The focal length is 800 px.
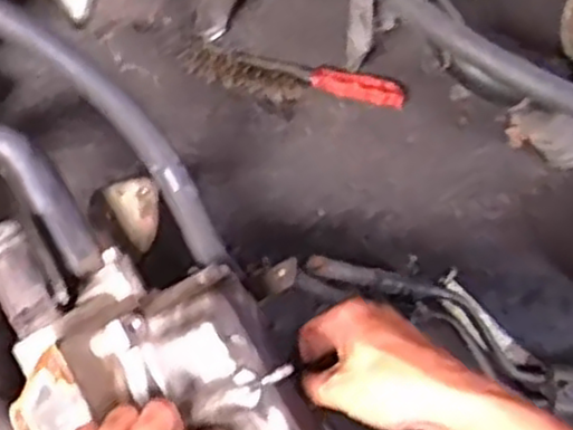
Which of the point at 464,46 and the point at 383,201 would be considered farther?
the point at 383,201

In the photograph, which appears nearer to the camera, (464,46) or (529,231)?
(464,46)

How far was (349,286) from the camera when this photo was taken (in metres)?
0.630

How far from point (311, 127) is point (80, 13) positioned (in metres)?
0.274

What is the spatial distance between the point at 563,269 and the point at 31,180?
0.491 metres

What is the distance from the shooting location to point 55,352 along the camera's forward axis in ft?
1.608

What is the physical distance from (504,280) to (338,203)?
0.526ft

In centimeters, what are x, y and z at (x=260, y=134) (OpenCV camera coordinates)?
(-2.7, -8.1, 79.3)

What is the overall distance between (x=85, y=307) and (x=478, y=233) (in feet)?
1.253

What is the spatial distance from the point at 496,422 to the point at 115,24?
1.401 ft

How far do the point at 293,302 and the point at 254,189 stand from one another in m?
0.122

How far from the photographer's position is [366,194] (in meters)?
0.782

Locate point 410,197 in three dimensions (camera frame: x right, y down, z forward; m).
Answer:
(0.114, -0.019, 0.781)

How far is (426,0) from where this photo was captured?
27.20 inches

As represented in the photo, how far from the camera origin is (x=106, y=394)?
19.75 inches

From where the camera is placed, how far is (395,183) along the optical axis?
2.599 ft

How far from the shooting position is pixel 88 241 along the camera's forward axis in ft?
1.890

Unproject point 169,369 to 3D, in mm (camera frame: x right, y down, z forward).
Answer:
(-73, 94, 494)

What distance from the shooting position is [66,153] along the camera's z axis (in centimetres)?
76.8

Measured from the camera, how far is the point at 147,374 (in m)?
0.497
